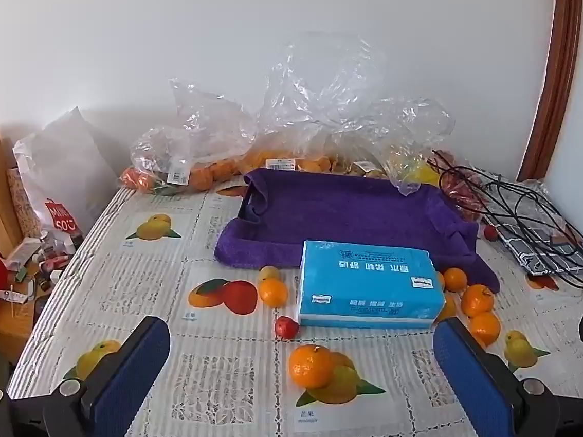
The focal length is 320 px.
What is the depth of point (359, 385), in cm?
28.0
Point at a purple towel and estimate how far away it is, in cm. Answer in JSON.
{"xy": [286, 209], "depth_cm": 51.2}
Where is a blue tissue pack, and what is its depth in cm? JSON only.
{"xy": [349, 284], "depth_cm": 31.4}
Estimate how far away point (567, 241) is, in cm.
48.8
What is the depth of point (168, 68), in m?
0.547
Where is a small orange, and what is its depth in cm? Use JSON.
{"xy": [483, 325], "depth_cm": 31.1}
